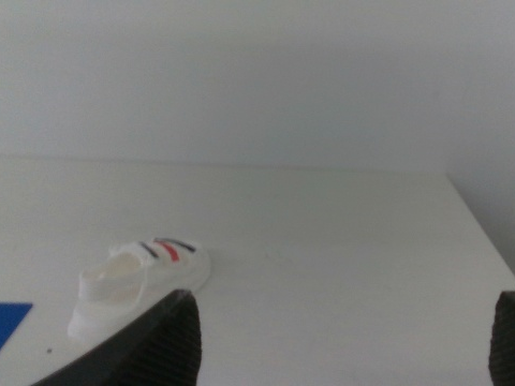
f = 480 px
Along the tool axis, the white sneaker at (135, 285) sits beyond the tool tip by 22.9 cm.
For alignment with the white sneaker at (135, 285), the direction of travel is left.
